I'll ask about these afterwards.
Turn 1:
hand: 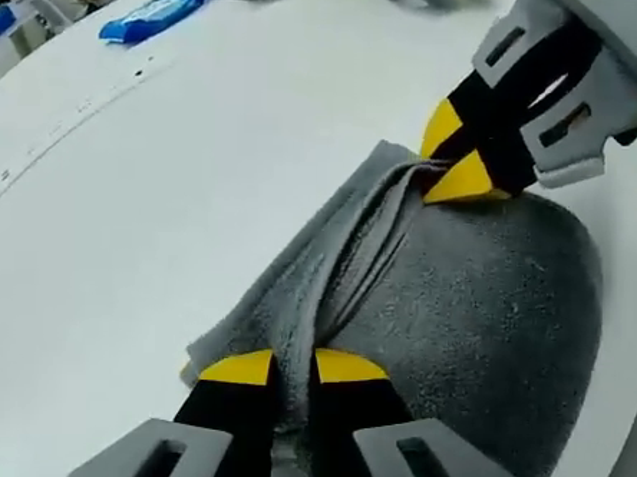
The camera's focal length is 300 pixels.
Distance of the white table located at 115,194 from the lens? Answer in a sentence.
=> The white table located at 115,194 is at a depth of 18.5 cm.
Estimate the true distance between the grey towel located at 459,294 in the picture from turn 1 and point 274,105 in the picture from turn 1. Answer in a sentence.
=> The straight-line distance between the grey towel located at 459,294 in the picture from turn 1 and point 274,105 in the picture from turn 1 is 19.3 cm.
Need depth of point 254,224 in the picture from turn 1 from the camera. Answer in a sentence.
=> Along the camera's viewing axis, point 254,224 in the picture from turn 1 is 17.5 cm out.
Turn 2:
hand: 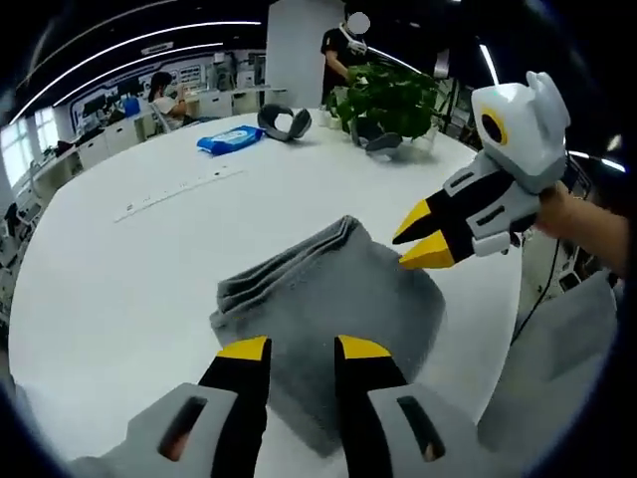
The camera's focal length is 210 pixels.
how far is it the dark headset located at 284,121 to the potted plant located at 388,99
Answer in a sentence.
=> Measured in 3D, the distance from the dark headset located at 284,121 to the potted plant located at 388,99 is 43.1 cm.
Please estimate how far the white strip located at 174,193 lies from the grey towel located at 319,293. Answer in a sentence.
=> Measured in 3D, the distance from the white strip located at 174,193 to the grey towel located at 319,293 is 33.3 cm.
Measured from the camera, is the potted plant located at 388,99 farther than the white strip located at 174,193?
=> Yes
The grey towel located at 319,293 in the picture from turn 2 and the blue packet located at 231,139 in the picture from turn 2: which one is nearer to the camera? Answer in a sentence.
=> Between the grey towel located at 319,293 in the picture from turn 2 and the blue packet located at 231,139 in the picture from turn 2, the one that comes first in depth is the grey towel.
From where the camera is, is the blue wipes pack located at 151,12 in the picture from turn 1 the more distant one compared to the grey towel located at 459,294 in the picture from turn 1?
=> Yes
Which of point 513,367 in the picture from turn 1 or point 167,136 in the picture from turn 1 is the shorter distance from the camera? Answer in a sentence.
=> Comparing point 513,367 in the picture from turn 1 with point 167,136 in the picture from turn 1, the nearer to the camera is point 513,367 in the picture from turn 1.
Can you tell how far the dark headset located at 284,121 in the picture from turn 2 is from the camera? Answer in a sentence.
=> The range from the camera to the dark headset located at 284,121 in the picture from turn 2 is 74.6 cm.
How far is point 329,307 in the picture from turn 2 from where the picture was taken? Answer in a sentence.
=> From the lens, point 329,307 in the picture from turn 2 is about 19.9 cm away.
